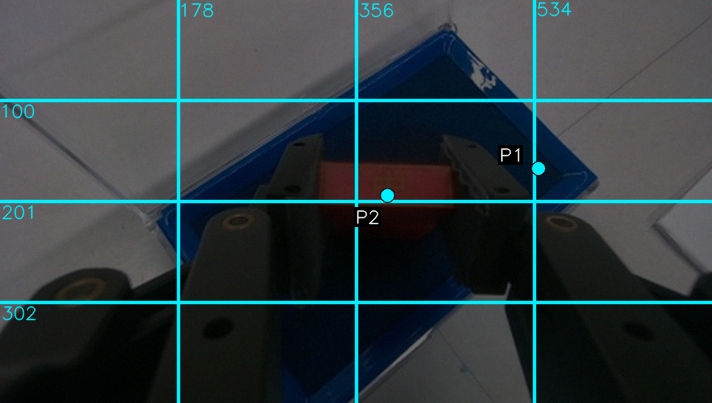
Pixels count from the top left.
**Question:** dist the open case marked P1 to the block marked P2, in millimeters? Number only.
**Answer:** 70

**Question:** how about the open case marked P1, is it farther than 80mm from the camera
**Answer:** Yes

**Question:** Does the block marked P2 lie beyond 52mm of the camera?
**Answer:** Yes

